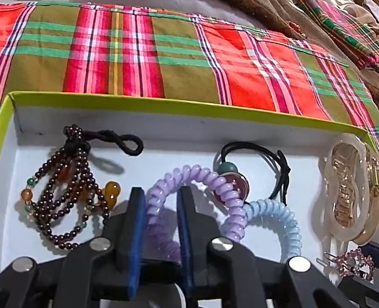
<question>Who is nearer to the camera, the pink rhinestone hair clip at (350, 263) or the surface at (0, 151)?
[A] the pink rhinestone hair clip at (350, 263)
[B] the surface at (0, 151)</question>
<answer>[B]</answer>
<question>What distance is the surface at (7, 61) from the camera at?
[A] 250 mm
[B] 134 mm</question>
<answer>[B]</answer>
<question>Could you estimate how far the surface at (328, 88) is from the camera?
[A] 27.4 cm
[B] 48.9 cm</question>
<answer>[A]</answer>
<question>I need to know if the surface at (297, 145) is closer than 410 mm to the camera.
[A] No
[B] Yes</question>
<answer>[B]</answer>
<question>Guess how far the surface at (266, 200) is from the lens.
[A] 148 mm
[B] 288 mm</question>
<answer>[A]</answer>
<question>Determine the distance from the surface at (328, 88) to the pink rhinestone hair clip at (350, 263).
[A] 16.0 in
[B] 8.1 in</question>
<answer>[B]</answer>
